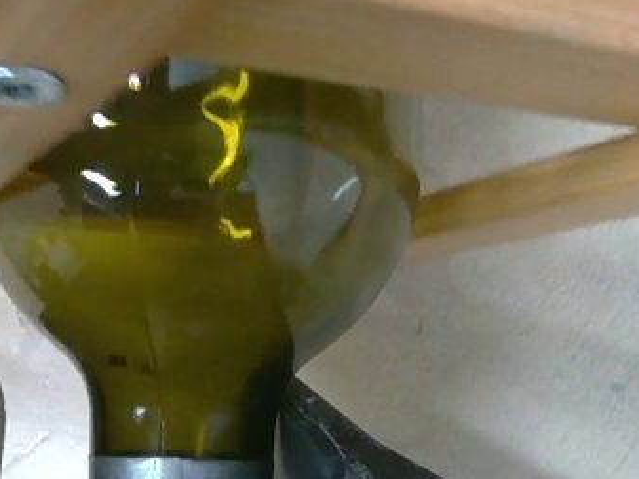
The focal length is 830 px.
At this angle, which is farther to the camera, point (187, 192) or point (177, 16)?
point (187, 192)

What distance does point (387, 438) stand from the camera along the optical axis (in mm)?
213

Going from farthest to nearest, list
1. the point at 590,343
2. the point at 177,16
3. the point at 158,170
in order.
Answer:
the point at 590,343 > the point at 158,170 > the point at 177,16

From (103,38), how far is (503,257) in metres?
0.161

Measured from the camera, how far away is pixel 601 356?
0.210 meters

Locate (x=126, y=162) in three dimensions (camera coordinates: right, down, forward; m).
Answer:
(-0.024, -0.010, 0.103)

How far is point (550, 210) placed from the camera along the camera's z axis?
0.143m

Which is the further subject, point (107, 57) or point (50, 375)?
point (50, 375)

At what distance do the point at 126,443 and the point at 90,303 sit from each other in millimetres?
21

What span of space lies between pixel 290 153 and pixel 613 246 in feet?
0.418

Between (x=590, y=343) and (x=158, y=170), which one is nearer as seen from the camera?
(x=158, y=170)

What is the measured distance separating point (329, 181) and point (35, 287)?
4.3 cm

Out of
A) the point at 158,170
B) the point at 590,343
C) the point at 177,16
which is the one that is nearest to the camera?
the point at 177,16

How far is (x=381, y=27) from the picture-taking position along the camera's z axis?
0.289 ft

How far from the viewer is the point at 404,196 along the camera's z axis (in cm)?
12.7

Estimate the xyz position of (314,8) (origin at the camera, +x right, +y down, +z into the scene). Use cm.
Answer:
(-0.1, -2.2, 8.2)

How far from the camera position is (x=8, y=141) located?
90 mm

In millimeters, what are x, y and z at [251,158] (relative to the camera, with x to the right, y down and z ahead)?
(-9, -10, 107)

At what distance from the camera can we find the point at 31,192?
105mm

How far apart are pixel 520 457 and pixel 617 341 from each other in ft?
0.115

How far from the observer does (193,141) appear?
10.4cm

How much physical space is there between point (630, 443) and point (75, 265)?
0.149 meters

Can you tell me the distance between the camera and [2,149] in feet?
0.300
